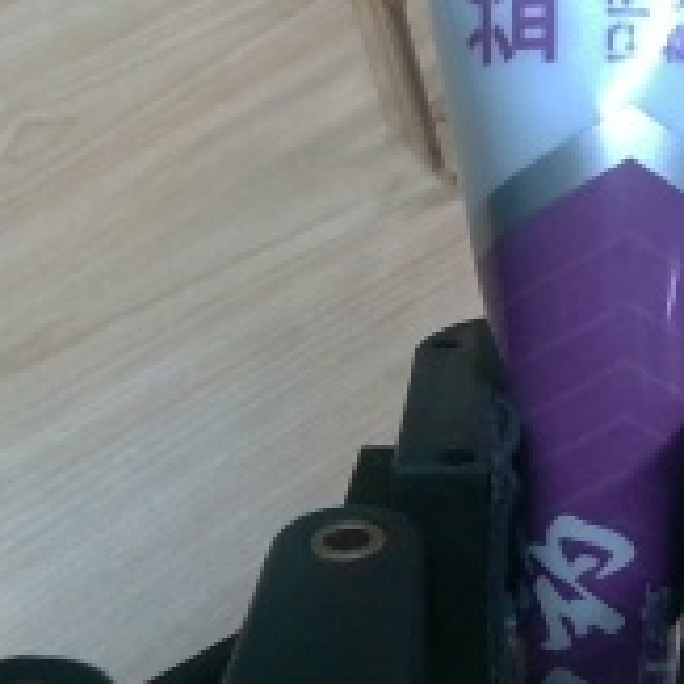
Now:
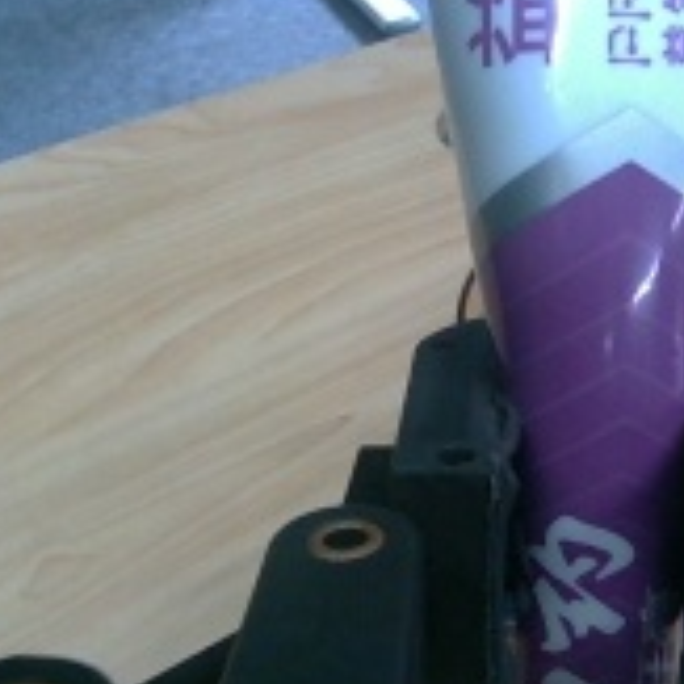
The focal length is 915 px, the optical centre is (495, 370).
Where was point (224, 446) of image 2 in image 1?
[208, 7]
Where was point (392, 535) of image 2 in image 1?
on the gripper
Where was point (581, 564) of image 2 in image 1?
moved
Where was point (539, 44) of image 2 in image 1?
moved
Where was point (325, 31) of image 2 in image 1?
out of view
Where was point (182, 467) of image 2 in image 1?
[163, 30]
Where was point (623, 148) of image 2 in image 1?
moved
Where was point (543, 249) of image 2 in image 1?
moved
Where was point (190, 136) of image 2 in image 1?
out of view
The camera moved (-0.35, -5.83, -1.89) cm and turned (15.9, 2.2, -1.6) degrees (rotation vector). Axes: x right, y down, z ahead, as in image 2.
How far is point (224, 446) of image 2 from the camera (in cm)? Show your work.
Match in image 1: (208, 7)
Lens distortion: small
With the camera's turn undone = (208, 7) rotated by (-15.9, -2.2, 1.6) degrees = (196, 268)
Disparity in y = 268 - 446 = -178 px
Pixels from centre = 268 - 370 = -102 px
Depth = (focal length * move down - pixels from centre * move ahead) / disparity = (915 * (-5.83) - (-102) * (-1.89)) / (-178) = (-5334.45 - 192.78) / (-178) = -5527.23 / (-178) = 31.1 cm
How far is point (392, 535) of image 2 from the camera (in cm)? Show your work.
Match in image 1: it moves with the camera, so can't triangulate
Depth ~ 7.4 cm
